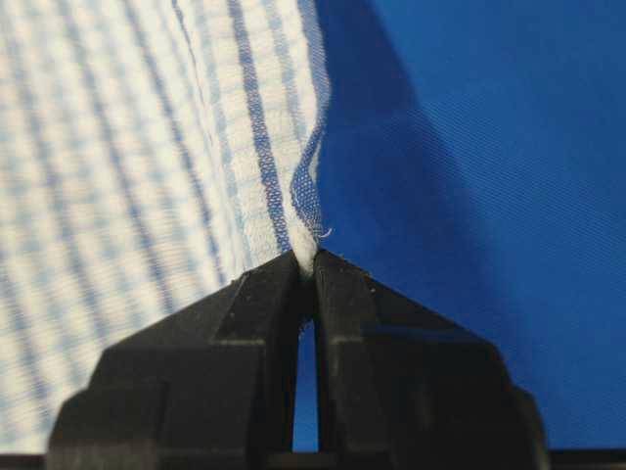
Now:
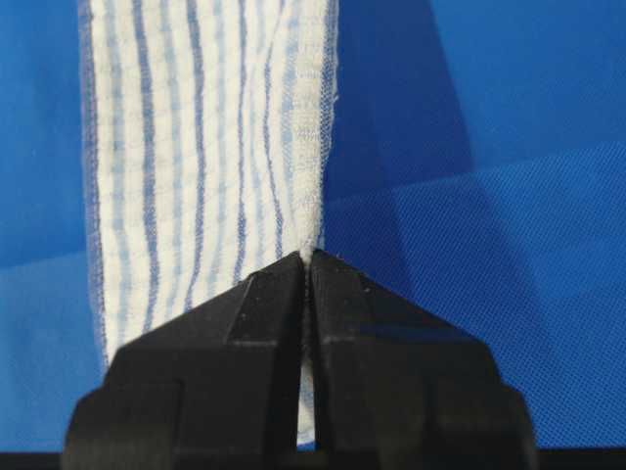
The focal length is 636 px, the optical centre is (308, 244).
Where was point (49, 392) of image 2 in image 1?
out of view
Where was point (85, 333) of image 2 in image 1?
out of view
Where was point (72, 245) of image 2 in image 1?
out of view
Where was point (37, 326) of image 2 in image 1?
out of view
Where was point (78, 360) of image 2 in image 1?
out of view
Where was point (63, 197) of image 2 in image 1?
out of view
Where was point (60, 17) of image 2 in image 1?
out of view
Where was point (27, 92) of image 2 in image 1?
out of view
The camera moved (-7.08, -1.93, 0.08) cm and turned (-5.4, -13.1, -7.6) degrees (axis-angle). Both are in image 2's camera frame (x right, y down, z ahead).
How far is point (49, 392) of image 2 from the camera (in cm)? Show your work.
In image 1: out of view, so can't triangulate
Estimated depth ≈ 25.4 cm
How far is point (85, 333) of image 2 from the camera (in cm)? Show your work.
In image 1: out of view, so can't triangulate
Estimated depth ≈ 25.8 cm
